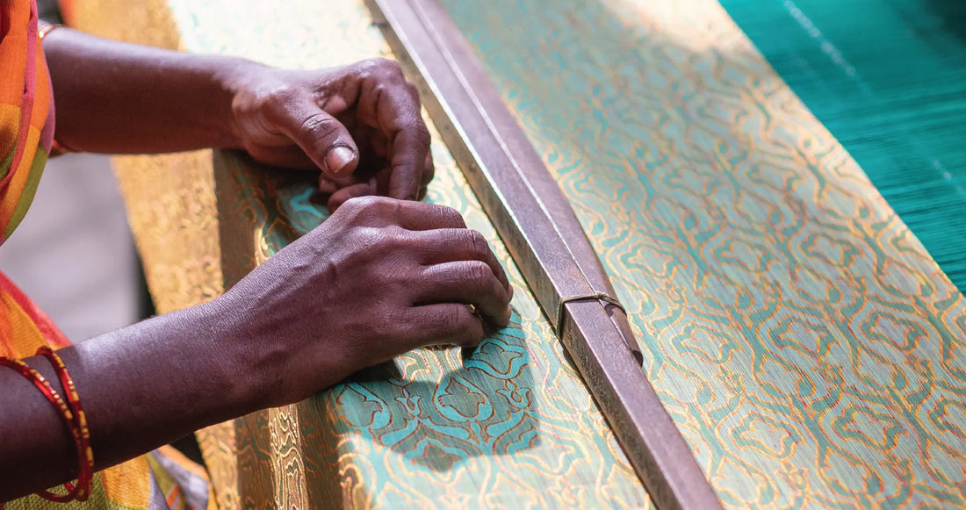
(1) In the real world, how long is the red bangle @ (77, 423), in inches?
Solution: Probably 2.5 in.
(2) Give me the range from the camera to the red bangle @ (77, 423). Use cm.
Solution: Approximately 52.3 cm.
